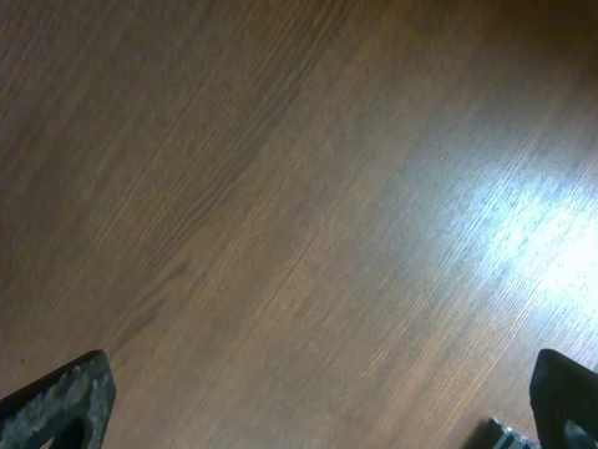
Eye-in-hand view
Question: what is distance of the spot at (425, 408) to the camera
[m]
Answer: Close to 0.370 m.

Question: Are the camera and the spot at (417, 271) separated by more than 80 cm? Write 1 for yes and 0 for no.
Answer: 0

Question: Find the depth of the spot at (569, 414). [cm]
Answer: Close to 7.7 cm.

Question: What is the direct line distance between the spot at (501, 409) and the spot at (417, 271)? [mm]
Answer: It comes to 165 mm.

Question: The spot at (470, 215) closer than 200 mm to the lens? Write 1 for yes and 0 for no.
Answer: 0

